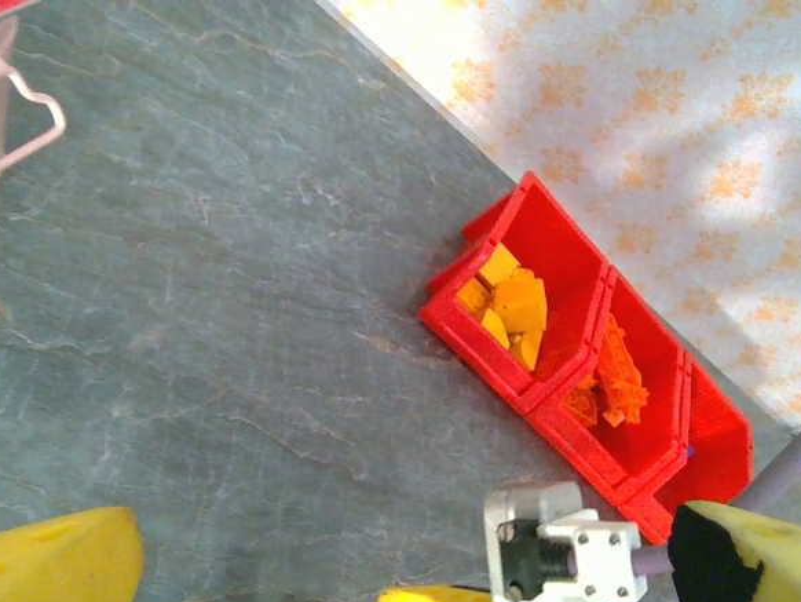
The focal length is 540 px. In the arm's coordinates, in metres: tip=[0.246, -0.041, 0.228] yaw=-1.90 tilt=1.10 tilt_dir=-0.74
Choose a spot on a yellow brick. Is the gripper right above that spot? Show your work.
Yellow brick: pixel (519, 296)
Spot straight below the gripper: (113, 590)
Error right in the picture ≈ 0.252 m
Error up in the picture ≈ 0.229 m
Picture right, in the arm's axes = (cos(yaw), sin(yaw)) = (cos(-1.90), sin(-1.90)) = (-0.323, -0.946)
Picture up, in the arm's axes = (-sin(yaw), cos(yaw)) = (0.946, -0.323)
Move = error right × picture right + error up × picture up = 0.252 × (-0.323, -0.946) + 0.229 × (0.946, -0.323) = (0.135, -0.312) m
Target = tip + move = (0.246, -0.041) + (0.135, -0.312) = (0.381, -0.353) m
Length of the move = √(0.135² + (-0.312)²) = 0.340 m
Lined up (within 0.02 m)? 0.340 ≥ 0.02, so no
